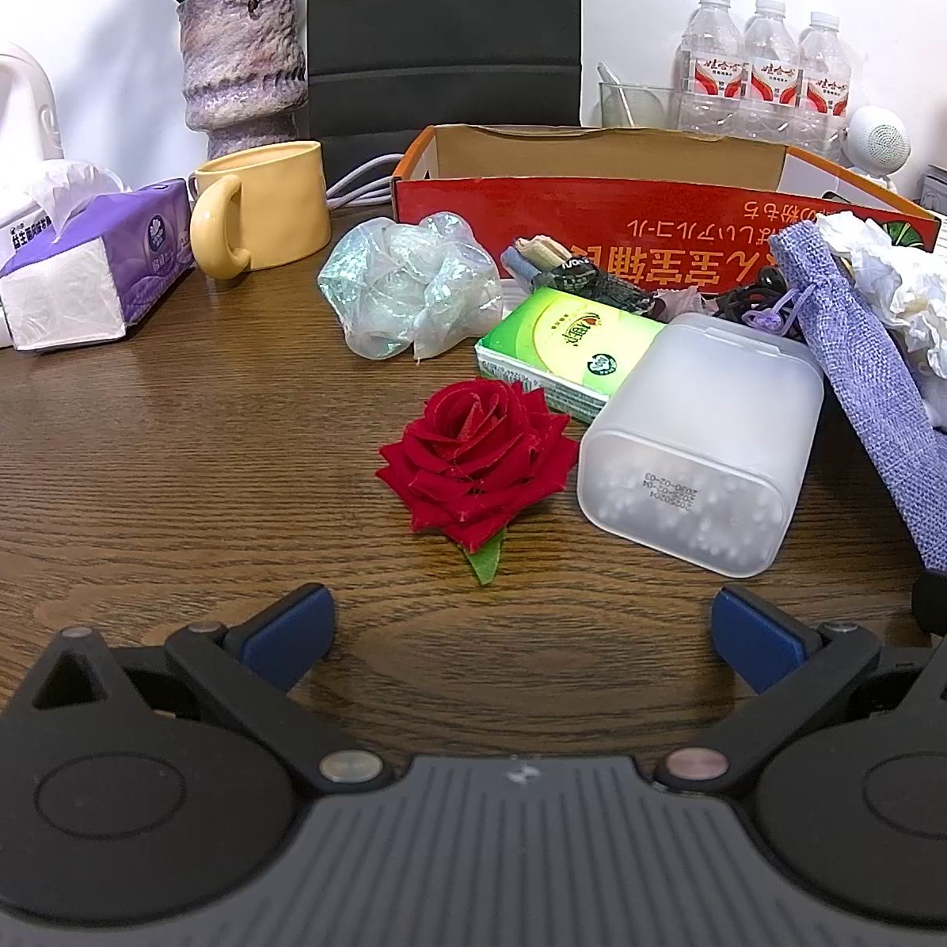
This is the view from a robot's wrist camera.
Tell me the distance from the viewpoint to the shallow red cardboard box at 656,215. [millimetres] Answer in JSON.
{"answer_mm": 278}
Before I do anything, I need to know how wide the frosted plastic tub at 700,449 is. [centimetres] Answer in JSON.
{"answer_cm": 6.1}
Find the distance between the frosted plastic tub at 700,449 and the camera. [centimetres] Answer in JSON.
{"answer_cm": 15.1}
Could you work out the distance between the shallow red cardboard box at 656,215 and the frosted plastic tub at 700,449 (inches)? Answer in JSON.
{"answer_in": 6.9}
